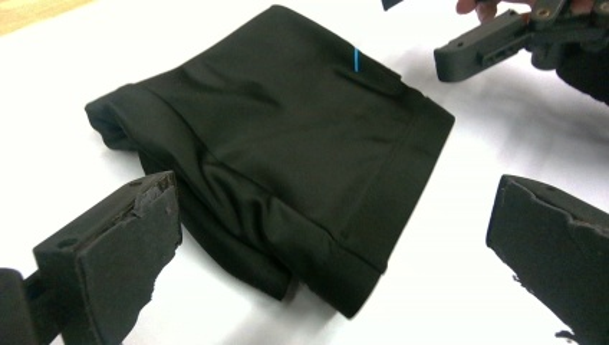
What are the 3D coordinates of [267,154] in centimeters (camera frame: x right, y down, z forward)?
(-2.5, -1.2, 21.1)

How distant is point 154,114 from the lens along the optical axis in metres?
0.175

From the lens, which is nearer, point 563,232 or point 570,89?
point 563,232

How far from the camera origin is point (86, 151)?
0.201 m

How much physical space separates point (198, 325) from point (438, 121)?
0.712 ft

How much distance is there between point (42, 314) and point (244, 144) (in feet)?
0.536

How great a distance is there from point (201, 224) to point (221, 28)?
0.670 ft

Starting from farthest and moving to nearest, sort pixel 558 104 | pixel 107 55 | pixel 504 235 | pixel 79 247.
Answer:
pixel 558 104, pixel 107 55, pixel 504 235, pixel 79 247

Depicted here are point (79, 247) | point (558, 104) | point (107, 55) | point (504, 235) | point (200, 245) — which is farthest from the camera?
point (558, 104)

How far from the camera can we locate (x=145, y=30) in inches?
10.64

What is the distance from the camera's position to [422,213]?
0.215 m

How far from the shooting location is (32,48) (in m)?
0.239

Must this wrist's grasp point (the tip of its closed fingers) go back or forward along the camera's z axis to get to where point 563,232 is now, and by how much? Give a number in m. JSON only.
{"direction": "back", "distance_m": 0.048}

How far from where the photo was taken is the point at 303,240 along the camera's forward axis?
0.153 meters

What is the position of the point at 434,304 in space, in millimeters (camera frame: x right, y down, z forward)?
(77, 77, 183)

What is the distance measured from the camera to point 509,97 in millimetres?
300

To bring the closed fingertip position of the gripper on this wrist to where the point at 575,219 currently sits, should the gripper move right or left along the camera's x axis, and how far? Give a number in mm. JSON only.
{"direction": "right", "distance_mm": 47}

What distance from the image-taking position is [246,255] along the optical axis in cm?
16.4

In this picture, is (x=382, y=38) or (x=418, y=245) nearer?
(x=418, y=245)

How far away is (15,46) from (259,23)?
0.187 meters

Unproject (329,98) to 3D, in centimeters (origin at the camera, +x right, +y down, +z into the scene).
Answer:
(2.0, -6.0, 25.1)

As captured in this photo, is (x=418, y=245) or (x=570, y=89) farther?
(x=570, y=89)

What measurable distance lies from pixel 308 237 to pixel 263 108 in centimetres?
11.8

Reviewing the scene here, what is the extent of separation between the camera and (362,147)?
0.745 feet

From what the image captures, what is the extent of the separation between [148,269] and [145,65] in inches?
8.86

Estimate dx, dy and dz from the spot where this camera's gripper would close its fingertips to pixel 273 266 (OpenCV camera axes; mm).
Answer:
(-26, 42, 51)

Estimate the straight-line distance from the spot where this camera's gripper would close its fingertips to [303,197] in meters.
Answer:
0.072
